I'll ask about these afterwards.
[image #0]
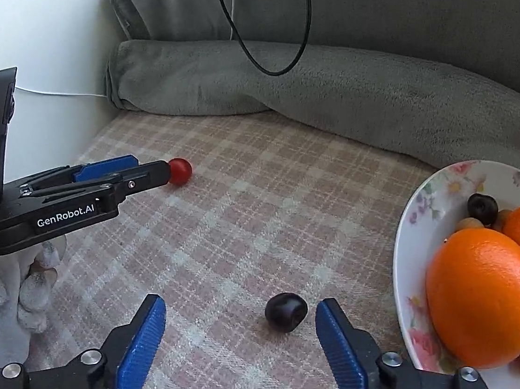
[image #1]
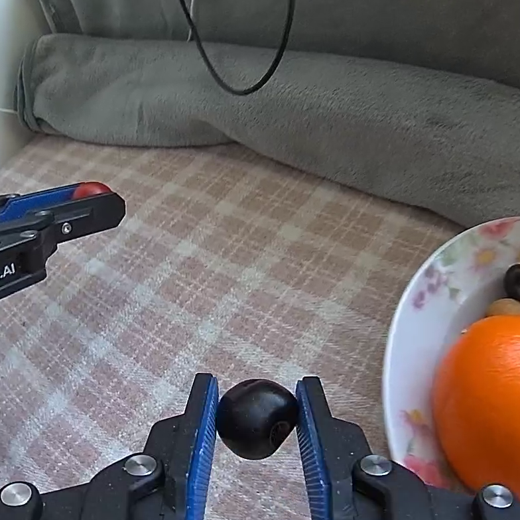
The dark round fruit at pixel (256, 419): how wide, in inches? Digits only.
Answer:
0.9
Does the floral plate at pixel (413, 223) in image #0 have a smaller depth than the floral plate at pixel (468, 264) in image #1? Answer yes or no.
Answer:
yes
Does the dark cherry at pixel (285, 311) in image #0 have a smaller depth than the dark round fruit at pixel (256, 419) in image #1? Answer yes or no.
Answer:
no
